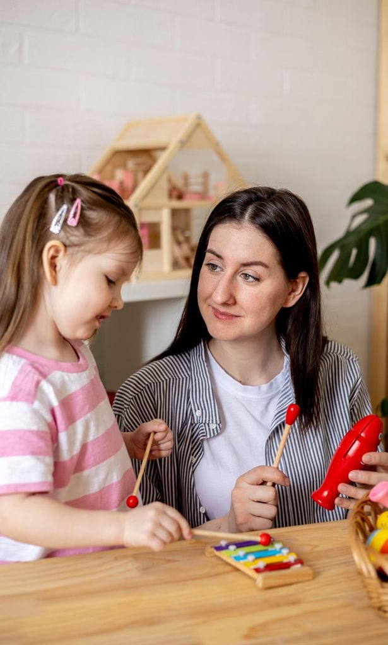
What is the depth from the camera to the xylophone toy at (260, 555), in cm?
103.8
